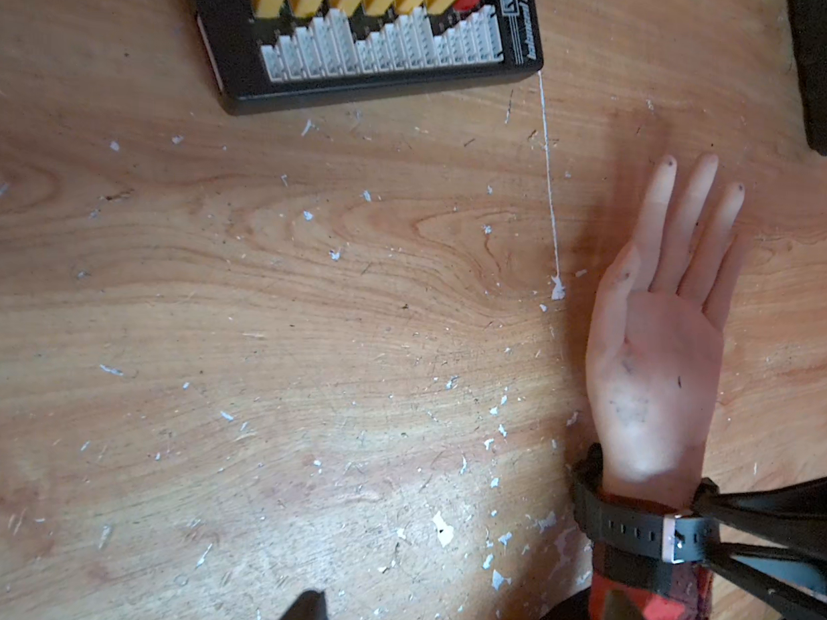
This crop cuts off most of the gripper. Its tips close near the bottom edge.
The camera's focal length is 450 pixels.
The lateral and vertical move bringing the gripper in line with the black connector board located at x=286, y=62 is 6.0 cm left and 10.3 cm up.
